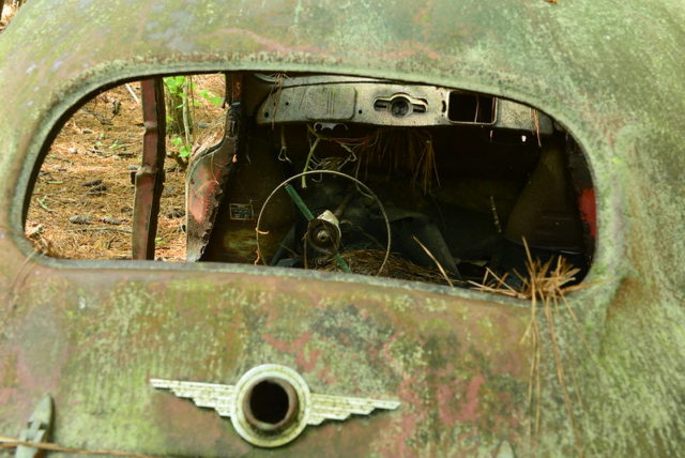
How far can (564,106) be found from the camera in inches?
72.7

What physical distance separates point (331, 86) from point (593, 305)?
5.73ft

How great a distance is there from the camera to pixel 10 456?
1.51 meters

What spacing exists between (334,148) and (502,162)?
749 mm

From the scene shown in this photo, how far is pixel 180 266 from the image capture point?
1.72 metres

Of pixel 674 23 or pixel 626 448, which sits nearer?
pixel 626 448

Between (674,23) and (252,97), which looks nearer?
(674,23)

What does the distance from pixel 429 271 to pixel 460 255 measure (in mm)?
222

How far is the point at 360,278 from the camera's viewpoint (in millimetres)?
1712

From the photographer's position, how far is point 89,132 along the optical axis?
24.7 feet

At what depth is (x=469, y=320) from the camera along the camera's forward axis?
1641 millimetres

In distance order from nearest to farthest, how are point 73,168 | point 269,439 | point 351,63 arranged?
point 269,439 < point 351,63 < point 73,168

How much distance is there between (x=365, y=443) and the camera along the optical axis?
155 centimetres

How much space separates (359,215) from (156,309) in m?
1.87

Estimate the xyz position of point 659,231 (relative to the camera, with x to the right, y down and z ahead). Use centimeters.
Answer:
(76, 1, 178)

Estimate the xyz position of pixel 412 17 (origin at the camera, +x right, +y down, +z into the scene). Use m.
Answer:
(0.19, -0.56, 1.97)

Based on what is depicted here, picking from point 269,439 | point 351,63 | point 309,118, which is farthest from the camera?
point 309,118

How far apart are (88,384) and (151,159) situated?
5.41 feet

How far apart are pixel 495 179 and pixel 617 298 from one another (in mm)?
1742

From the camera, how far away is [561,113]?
1840 millimetres

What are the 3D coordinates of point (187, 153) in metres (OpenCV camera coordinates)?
(-1.31, -0.64, 6.29)

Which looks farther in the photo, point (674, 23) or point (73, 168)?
point (73, 168)

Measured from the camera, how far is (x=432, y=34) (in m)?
1.92
